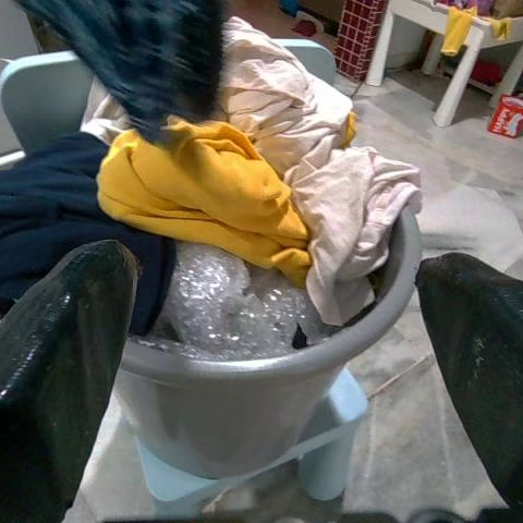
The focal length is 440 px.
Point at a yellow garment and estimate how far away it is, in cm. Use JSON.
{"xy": [205, 191], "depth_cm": 29.4}
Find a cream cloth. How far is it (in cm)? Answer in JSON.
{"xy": [337, 206], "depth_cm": 37.4}
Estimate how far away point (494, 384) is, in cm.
7.3
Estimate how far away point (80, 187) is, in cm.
32.4
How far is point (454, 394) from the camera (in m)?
0.088
